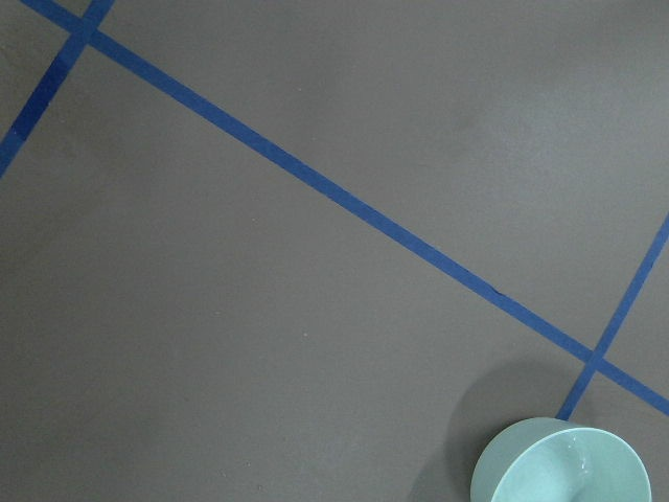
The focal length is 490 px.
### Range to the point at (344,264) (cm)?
approx. 31.3cm

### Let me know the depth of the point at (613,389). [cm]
approx. 35.5cm

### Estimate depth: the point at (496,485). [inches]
approx. 11.6in

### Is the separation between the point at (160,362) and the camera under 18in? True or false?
true

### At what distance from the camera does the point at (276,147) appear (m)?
approx. 0.301m

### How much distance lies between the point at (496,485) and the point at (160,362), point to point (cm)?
approx. 21.8cm

